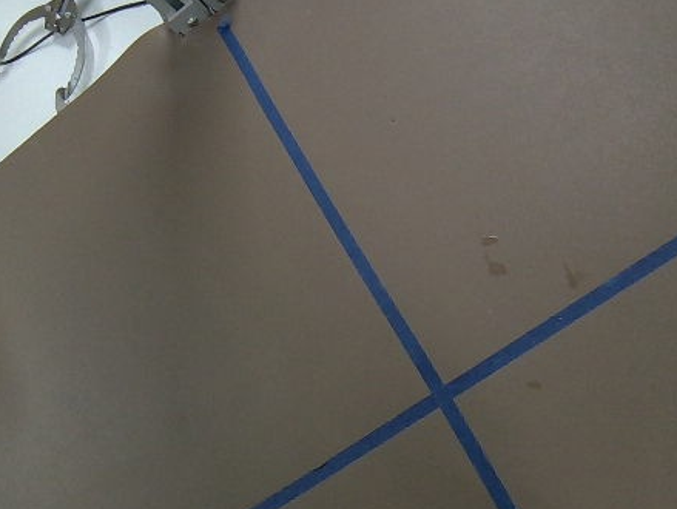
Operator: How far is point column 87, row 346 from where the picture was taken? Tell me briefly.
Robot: Somewhere near 22.6 in.
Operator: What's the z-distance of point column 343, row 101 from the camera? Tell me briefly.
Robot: 21.2 in.
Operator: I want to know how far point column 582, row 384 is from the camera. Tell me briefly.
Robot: About 16.4 in.
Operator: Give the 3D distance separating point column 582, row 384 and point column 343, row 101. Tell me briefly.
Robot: Around 10.5 in, point to point.
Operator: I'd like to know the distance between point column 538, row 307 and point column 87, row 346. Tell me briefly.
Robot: About 14.0 in apart.
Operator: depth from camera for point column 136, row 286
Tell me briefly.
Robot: Close to 22.5 in.
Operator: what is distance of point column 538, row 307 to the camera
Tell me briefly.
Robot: 17.3 in.
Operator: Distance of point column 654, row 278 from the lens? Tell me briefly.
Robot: Depth: 16.4 in.
